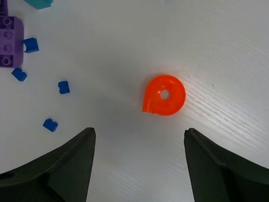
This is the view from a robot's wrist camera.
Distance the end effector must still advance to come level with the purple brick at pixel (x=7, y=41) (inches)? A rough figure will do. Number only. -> 6
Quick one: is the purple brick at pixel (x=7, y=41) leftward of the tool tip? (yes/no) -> Yes.
